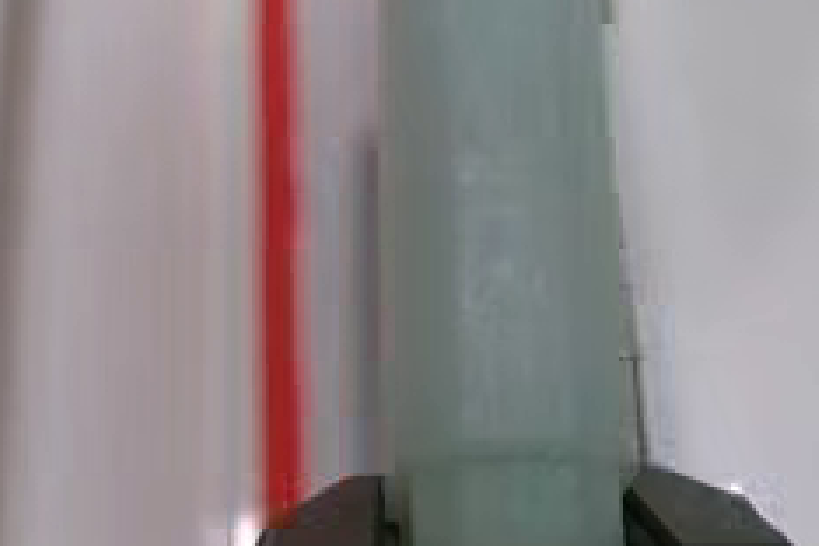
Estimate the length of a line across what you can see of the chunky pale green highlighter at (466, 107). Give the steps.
Physical span: about 1.5 cm
Edges: (382, 110), (606, 104)
Apparent span = sqrt((606 - 382)^2 + (110 - 104)^2) = 224 px
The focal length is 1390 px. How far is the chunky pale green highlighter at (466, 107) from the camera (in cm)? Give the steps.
Distance from the camera = focal length * physical span / apparent span = 1390 * 1.5 / 224 = 9.3 cm
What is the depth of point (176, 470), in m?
0.156
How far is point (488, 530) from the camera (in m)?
0.084
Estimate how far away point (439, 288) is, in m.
0.088
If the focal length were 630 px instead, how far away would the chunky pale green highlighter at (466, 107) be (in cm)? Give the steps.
Distance from the camera = focal length * physical span / apparent span = 630 * 1.5 / 224 = 4.2 cm
